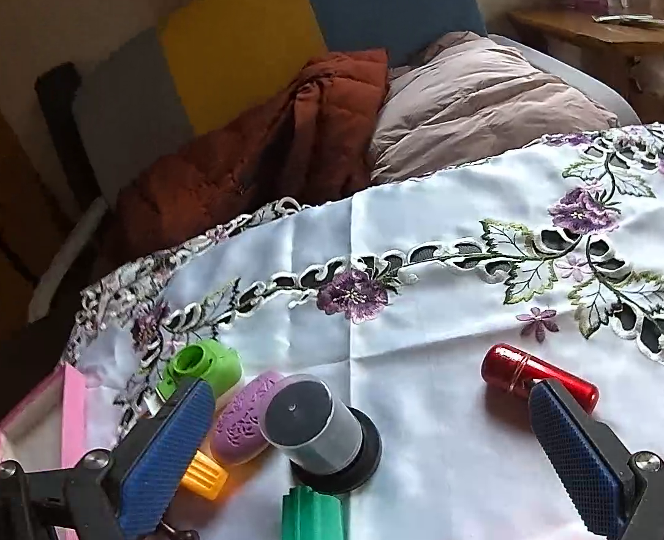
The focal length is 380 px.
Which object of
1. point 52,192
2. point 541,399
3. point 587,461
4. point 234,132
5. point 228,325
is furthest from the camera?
point 52,192

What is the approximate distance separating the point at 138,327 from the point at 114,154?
30.11 inches

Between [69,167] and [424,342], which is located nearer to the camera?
[424,342]

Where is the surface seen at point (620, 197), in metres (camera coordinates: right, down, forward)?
(0.261, -0.068, 0.265)

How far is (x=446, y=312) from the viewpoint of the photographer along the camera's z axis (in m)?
0.26

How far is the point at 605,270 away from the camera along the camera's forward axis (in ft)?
0.74

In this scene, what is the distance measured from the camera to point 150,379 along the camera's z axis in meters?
0.31

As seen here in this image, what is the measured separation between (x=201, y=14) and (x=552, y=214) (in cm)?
89.4

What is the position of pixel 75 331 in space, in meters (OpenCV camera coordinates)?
(-0.362, 0.085, 0.433)

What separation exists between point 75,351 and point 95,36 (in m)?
1.08

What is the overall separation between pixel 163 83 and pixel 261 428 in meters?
0.93

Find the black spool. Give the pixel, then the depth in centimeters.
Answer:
(321,432), 16.4 centimeters

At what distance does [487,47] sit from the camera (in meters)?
0.55

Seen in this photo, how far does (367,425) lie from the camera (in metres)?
0.21

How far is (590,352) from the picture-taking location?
19.3 centimetres

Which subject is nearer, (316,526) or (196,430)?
(196,430)

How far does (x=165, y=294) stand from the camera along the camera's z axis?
1.317 feet

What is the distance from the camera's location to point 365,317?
28.2 centimetres
